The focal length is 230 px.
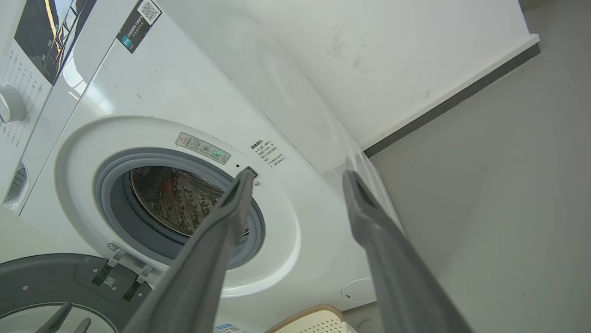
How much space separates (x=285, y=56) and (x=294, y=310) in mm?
688

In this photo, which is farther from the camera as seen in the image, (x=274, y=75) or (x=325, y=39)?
(x=325, y=39)

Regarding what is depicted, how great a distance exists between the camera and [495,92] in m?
0.756

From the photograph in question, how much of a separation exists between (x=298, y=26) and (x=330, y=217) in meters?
0.664

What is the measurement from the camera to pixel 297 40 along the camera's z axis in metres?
0.778

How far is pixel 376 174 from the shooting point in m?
0.837

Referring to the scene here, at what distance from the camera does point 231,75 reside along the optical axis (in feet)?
0.920

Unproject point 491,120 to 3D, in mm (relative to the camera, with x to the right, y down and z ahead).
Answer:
(623, -133, 693)

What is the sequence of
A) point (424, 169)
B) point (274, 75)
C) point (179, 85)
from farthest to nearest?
point (424, 169), point (274, 75), point (179, 85)

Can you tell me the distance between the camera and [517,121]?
0.630 metres

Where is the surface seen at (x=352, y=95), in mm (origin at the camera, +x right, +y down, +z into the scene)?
(221, -260, 860)

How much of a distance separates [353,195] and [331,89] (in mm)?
823

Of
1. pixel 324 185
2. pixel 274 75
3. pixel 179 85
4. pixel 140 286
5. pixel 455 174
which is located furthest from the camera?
pixel 455 174

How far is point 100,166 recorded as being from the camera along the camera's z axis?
0.389 meters

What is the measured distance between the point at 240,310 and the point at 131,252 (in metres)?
0.314

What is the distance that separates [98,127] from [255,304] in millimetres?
523

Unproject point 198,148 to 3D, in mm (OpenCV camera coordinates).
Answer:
(-148, -24, 354)

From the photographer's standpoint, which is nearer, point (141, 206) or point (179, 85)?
point (179, 85)

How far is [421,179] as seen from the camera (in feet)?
2.409

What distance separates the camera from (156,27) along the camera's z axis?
24.8 centimetres

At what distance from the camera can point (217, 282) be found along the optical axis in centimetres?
7.0

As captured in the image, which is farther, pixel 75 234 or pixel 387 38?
pixel 387 38

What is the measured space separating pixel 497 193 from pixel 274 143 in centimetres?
58.8
